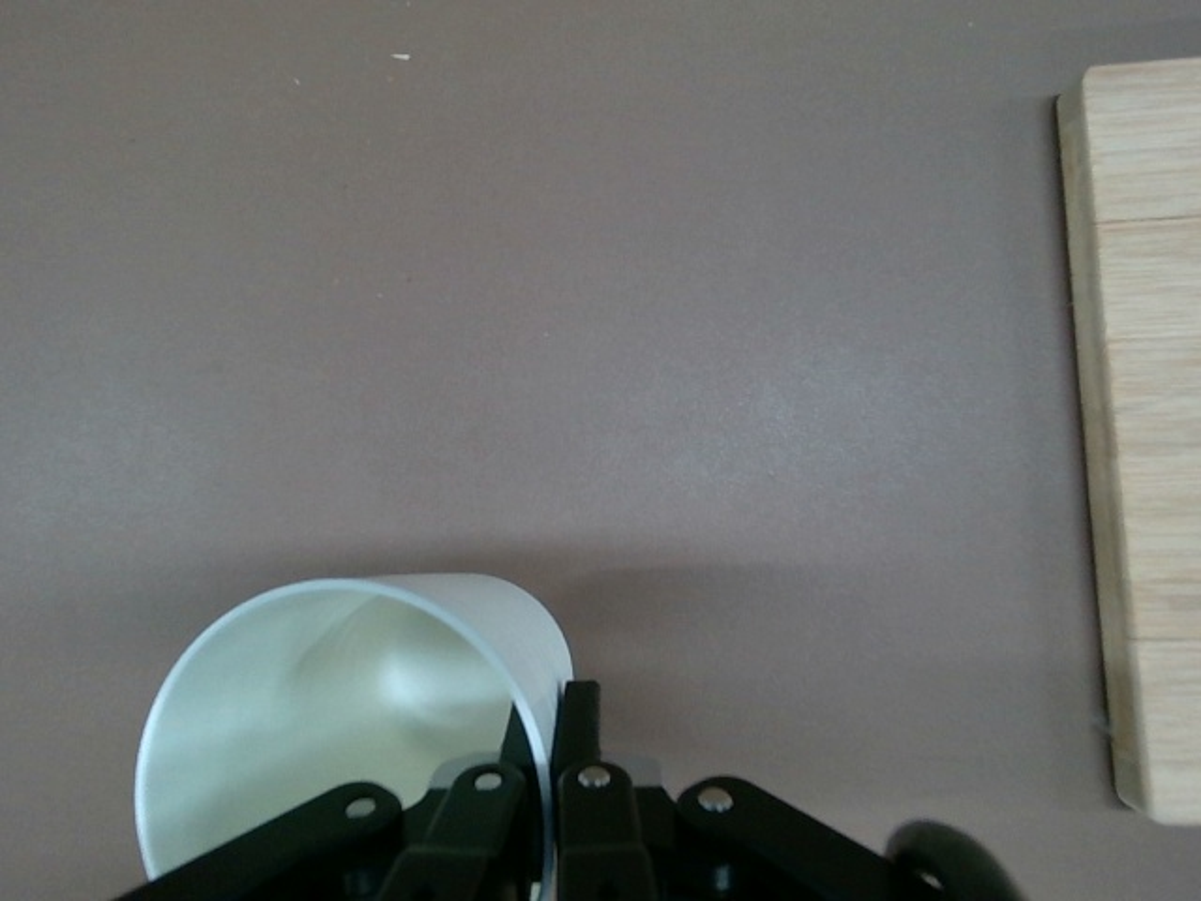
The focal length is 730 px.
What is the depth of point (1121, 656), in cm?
22.5
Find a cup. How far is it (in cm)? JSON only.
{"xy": [321, 721], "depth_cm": 17.9}
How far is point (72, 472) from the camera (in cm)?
25.7
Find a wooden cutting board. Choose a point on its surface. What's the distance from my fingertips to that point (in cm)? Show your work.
Where the fingertips would meet: pixel (556, 718), depth ≈ 16.4 cm
Wooden cutting board: pixel (1145, 432), depth ≈ 22.4 cm
Forward = object depth − fingertip depth = 22.4 − 16.4 = 6.0 cm
Right of the fingertips ≈ 17.9 cm
Down from the fingertips ≈ -6.6 cm
Straight-line distance = √(forward² + right² + down²) = √(6.0² + 17.9² + (-6.6)²) = 20.0 cm
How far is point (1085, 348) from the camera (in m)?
0.235
